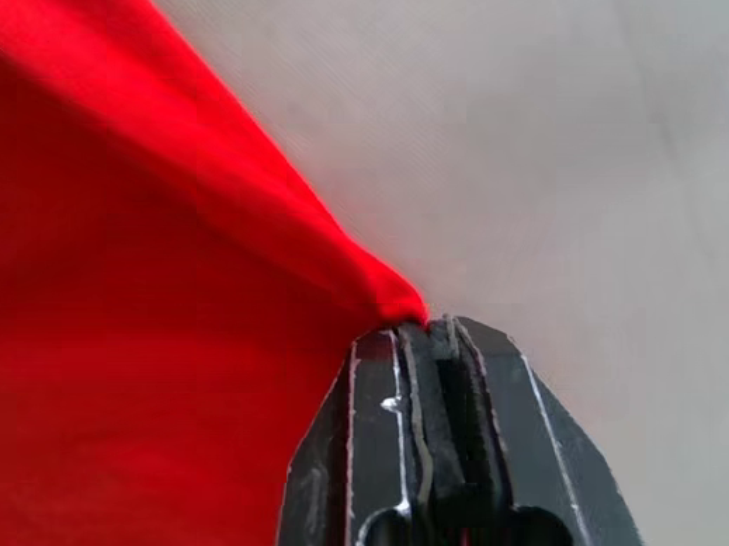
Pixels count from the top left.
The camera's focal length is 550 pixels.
Operator: whether pixel (542, 306) is farther from the viewer than pixel (483, 404)
Write 1 for yes and 0 for no.
Robot: 1
Operator: Am I right that pixel (531, 288) is closer to the camera than pixel (56, 58), or not? Write 1 for yes and 0 for no.
Robot: 0
Operator: Report the depth value at pixel (552, 402).
Robot: About 6.8 centimeters.
Operator: how far away is pixel (170, 465) from pixel (56, 58)
Robot: About 7.1 centimeters.
